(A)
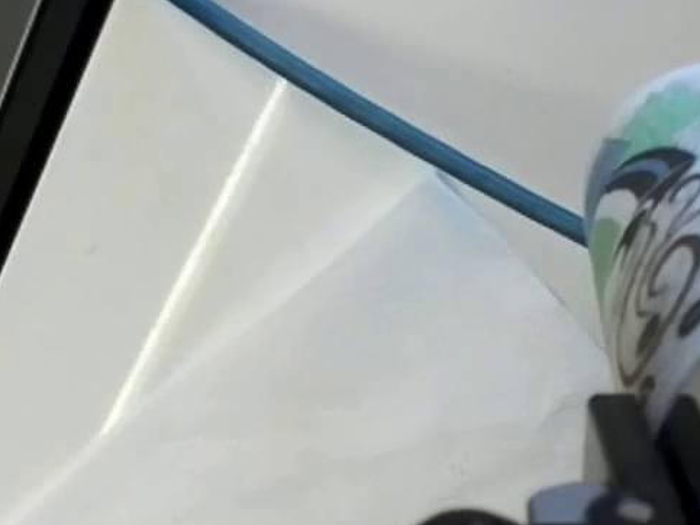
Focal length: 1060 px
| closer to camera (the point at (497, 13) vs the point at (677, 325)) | the point at (677, 325) |
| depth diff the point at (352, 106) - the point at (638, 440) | 21.4 cm |
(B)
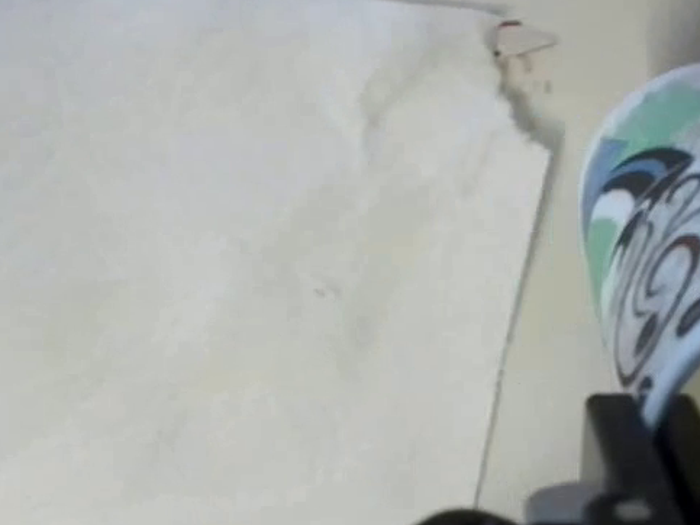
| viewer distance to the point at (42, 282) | 31.2 cm |
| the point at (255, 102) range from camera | 29.3 cm |
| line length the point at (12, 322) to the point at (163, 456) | 6.3 cm |
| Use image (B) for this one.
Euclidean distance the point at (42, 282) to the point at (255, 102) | 8.1 cm |
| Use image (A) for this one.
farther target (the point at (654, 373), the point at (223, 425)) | the point at (223, 425) |
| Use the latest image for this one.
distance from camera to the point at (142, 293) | 31.6 cm |
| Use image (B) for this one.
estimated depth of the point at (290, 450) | 34.5 cm |
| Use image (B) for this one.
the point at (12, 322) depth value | 31.7 cm |
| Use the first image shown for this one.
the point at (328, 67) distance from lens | 39.6 cm |
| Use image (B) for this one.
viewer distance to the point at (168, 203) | 30.4 cm |
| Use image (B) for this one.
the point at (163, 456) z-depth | 34.2 cm |
